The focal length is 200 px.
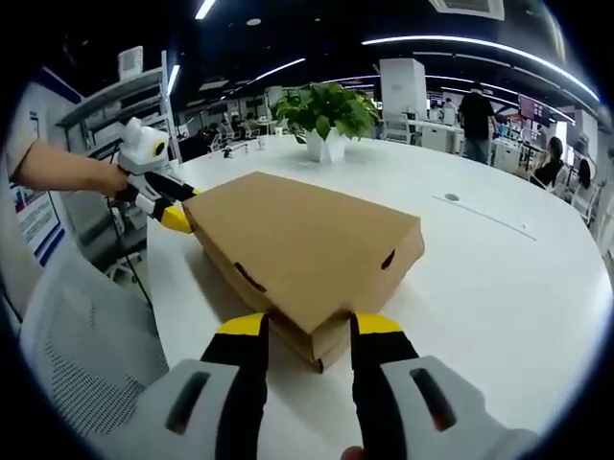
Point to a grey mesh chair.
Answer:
(86, 336)

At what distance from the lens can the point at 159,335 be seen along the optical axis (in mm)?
177

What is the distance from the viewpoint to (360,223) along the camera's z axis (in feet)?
0.538

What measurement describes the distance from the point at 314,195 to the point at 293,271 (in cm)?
10.9

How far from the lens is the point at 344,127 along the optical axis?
0.575 metres

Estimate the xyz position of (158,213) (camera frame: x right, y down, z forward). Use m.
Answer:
(-0.186, -0.017, 0.203)

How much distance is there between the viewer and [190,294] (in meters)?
0.238

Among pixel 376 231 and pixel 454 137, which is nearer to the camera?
pixel 376 231

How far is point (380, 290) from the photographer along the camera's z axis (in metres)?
0.131

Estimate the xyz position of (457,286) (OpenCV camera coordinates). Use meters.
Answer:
(0.191, 0.076, 0.198)

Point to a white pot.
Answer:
(326,145)

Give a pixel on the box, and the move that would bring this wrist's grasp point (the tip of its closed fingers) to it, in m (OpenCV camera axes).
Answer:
[307, 235], offset (-0.011, -0.049, 0.031)

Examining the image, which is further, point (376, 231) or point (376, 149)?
point (376, 149)

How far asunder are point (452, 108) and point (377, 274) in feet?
19.325

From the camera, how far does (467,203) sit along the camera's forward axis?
36.6 centimetres

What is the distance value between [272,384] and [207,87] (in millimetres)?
6967

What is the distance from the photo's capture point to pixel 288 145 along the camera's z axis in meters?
1.134

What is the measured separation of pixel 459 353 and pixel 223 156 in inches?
54.27

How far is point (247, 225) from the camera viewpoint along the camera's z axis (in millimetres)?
177

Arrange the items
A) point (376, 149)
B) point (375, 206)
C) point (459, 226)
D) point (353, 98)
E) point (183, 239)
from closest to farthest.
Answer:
point (375, 206), point (459, 226), point (183, 239), point (353, 98), point (376, 149)
